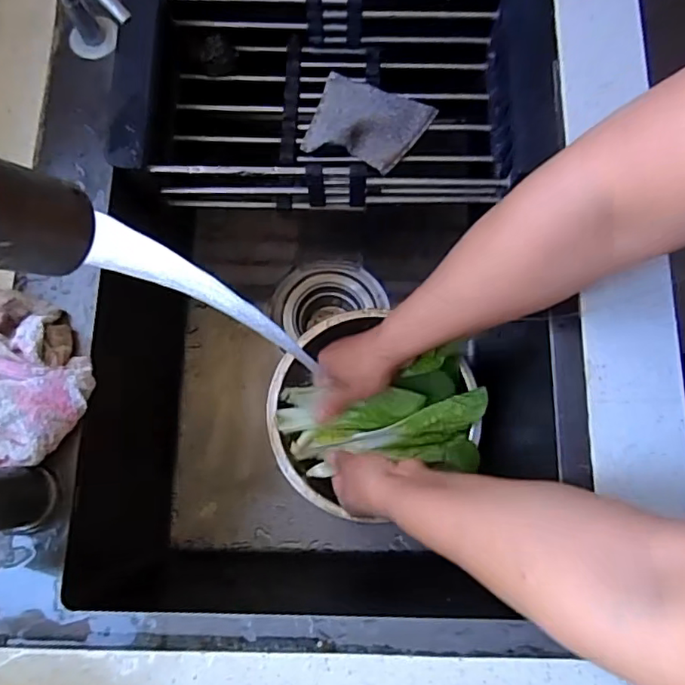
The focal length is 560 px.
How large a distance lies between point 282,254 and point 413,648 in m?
0.558

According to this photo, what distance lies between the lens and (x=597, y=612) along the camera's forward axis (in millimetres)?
301

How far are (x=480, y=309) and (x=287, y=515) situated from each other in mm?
327

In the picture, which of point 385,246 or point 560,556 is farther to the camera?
point 385,246

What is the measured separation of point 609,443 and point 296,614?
0.855 feet

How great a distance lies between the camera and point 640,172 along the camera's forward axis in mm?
327

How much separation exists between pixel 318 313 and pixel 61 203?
23.10 inches

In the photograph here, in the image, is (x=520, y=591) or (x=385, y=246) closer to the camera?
(x=520, y=591)

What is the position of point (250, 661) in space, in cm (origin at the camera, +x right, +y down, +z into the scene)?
(-6.2, 21.7, 38.0)

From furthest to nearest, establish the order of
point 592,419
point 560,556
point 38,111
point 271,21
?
point 271,21 > point 38,111 > point 592,419 > point 560,556

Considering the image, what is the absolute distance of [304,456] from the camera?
575 millimetres

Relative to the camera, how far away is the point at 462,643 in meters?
0.385

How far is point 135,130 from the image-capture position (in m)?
0.477

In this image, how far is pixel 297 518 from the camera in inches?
23.83

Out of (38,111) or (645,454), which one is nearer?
(645,454)

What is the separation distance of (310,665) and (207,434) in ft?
0.990

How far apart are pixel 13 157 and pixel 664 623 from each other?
0.577 meters

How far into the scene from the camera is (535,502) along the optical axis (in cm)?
37.3

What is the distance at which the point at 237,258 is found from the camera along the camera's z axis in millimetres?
799

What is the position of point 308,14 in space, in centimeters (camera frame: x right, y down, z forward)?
(-3.4, -32.4, 55.3)

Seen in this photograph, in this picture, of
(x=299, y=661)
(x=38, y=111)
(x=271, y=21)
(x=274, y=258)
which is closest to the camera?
(x=299, y=661)

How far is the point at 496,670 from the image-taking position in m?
0.380

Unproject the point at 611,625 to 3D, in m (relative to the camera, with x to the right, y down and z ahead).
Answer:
(0.141, 0.149, 0.295)
